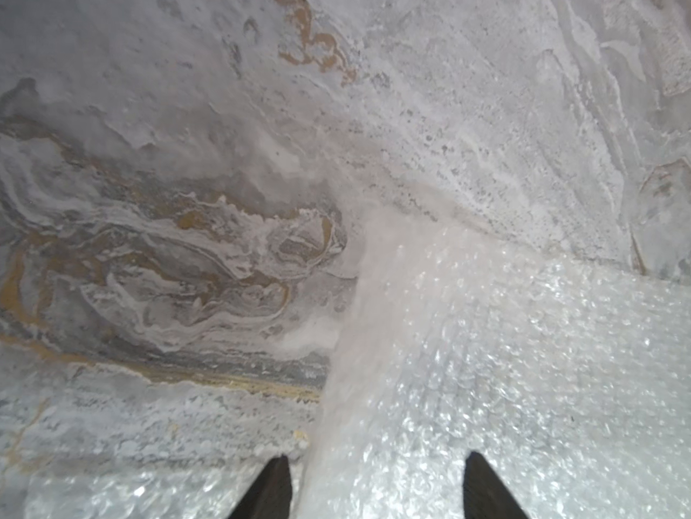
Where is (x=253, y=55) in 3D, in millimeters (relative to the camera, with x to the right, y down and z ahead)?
(-29, -62, 122)

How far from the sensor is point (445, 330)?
0.500 feet

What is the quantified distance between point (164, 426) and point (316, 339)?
0.178ft

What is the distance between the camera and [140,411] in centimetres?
11.9

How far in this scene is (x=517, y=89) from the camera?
0.156 m

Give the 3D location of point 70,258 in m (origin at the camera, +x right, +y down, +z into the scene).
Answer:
(-0.078, 0.000, 0.111)

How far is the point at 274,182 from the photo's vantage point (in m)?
0.127

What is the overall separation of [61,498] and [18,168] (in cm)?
9.0

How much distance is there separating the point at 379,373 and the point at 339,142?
0.277ft

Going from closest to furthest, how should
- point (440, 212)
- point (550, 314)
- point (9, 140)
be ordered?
point (9, 140), point (440, 212), point (550, 314)

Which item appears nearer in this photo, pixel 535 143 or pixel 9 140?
pixel 9 140

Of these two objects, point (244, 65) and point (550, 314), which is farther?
point (550, 314)

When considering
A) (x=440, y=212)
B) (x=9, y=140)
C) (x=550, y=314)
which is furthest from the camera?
(x=550, y=314)

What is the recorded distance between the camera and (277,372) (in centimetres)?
13.2

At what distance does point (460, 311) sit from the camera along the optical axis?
154 millimetres

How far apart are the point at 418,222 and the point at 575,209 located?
0.090m

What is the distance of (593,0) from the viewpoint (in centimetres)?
16.6

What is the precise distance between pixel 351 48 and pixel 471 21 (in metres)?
0.055

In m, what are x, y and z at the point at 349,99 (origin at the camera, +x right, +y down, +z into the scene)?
(0.002, -0.054, 0.133)

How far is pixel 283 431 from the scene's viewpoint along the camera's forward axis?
134 millimetres

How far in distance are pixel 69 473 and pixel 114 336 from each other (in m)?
0.040

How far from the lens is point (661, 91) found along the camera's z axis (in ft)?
0.610

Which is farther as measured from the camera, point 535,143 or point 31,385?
point 535,143
